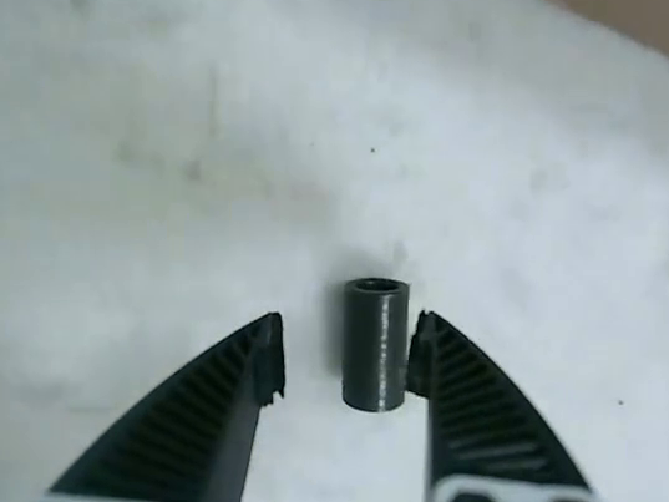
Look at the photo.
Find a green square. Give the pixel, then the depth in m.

I don't see any green square in this image.

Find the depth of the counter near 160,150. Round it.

About 0.16 m.

